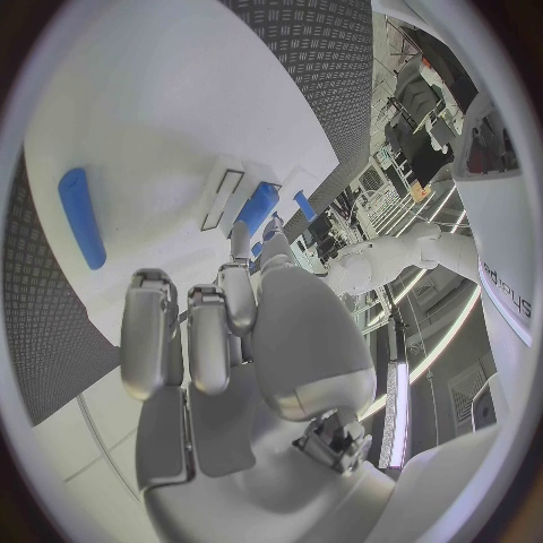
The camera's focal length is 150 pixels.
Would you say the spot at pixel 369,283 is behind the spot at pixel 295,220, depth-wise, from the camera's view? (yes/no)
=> No.
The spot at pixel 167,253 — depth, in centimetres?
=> 12.8
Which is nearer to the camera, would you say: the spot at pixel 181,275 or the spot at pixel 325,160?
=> spot at pixel 181,275
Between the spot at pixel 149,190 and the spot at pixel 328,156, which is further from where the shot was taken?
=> spot at pixel 328,156
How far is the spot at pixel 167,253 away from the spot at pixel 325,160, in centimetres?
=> 25.0
